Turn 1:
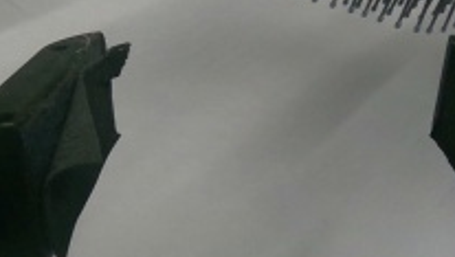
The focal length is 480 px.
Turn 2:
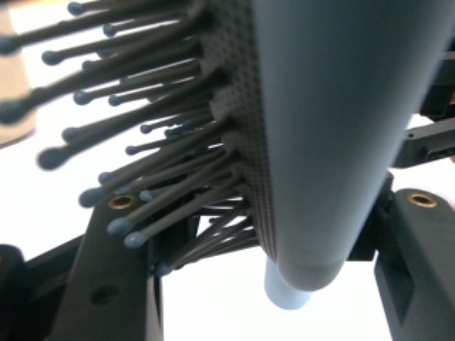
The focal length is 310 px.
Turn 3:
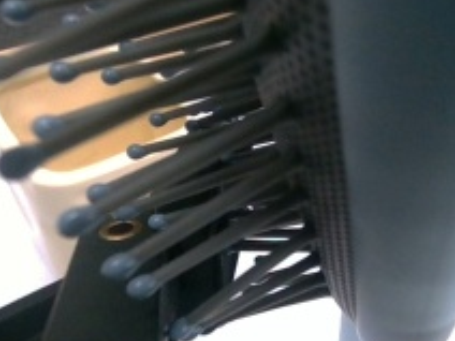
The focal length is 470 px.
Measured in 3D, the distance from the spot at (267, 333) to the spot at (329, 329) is 4 cm.
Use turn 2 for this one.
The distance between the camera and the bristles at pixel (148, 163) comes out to 6 cm.
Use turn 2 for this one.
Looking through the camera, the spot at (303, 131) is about 5 cm away.
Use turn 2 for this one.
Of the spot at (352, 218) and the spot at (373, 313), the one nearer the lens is the spot at (352, 218).
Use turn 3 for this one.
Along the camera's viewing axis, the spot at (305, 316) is 28 cm out.
